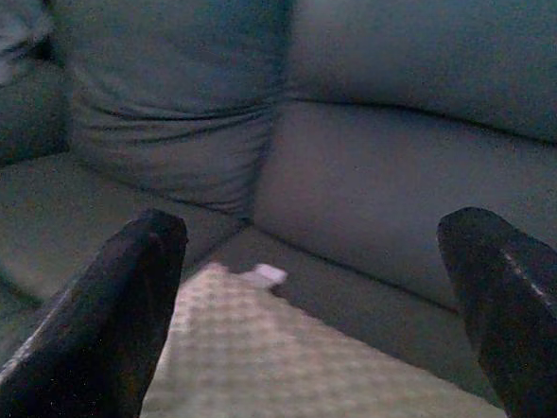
Checking: how far is the pillow at column 265, row 364 from my camera right now?
(A) 36.1 cm (B) 56.6 cm
-> A
the spot at column 354, row 167 or the spot at column 522, row 308 nearer to camera
(A) the spot at column 522, row 308 (B) the spot at column 354, row 167
-> A
For the log: distance between the spot at column 272, row 241 and the spot at column 223, row 243?
(A) 3.9 cm (B) 8.1 cm
-> B
Straight-line distance, the pillow at column 265, row 364 to the spot at column 547, row 8?
(A) 23.2 cm (B) 47.1 cm
-> B
Depth of the spot at column 223, row 243 from the viewer?
(A) 63.6 cm (B) 29.7 cm
-> A
